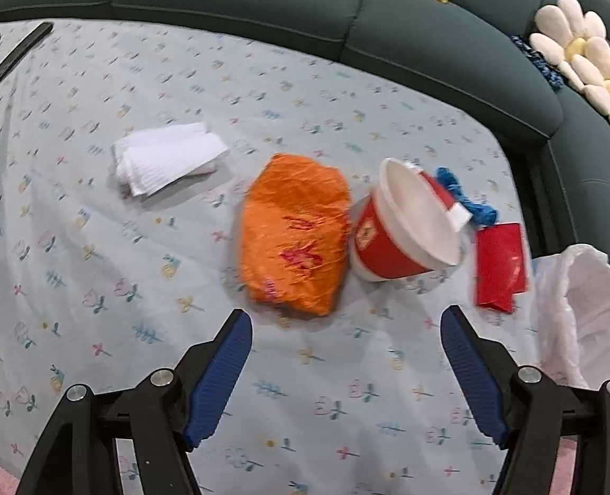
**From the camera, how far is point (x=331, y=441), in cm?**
Approximately 20.9 cm.

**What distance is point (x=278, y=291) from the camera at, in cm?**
Roughly 23.0 cm.

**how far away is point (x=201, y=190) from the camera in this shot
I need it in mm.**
279 mm, roughly.

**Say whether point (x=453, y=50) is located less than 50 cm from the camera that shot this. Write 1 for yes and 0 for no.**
0

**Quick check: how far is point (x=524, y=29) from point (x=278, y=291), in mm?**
I'd say 1409 mm.

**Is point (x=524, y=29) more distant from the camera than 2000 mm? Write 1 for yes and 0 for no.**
0

